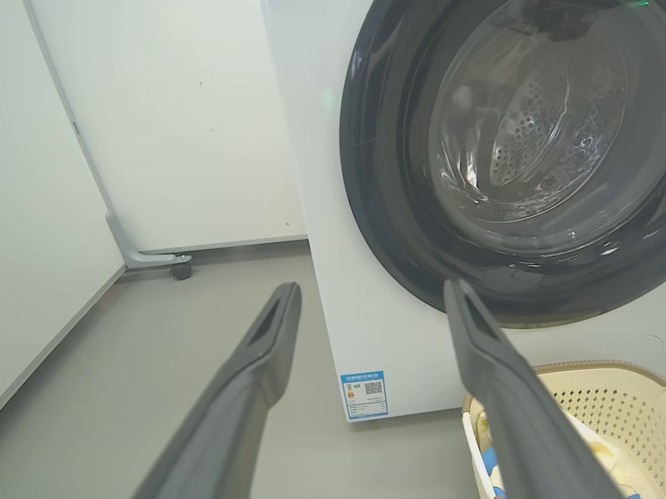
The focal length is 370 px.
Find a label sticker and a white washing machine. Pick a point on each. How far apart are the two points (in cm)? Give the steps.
Label sticker: at (363, 386), depth ≈ 58.0 cm
White washing machine: at (537, 104), depth ≈ 44.7 cm
Offset in the image plane ≈ 44.6 cm
Depth offset = 58.0 − 44.7 = 13.3 cm
Total distance = √(offset in the image plane² + depth offset²) = √(44.6² + 13.3²) = 46.5 cm
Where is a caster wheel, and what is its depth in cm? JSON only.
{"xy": [179, 269], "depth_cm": 117.1}
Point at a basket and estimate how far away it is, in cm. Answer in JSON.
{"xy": [618, 397], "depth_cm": 53.6}
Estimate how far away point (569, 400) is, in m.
0.551
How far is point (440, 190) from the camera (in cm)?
46.3
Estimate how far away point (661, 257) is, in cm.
45.6
